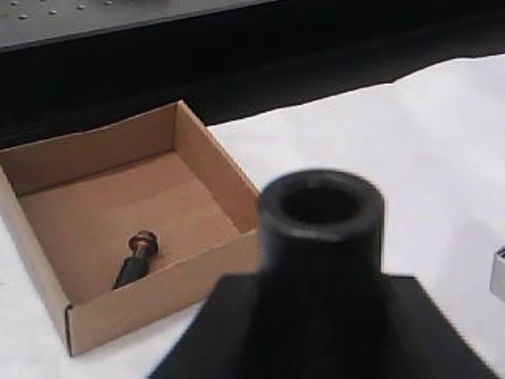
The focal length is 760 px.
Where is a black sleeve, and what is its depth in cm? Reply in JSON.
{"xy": [322, 235], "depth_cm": 10.0}
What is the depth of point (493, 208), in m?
0.619
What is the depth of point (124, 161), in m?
0.601
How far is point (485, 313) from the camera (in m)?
0.534
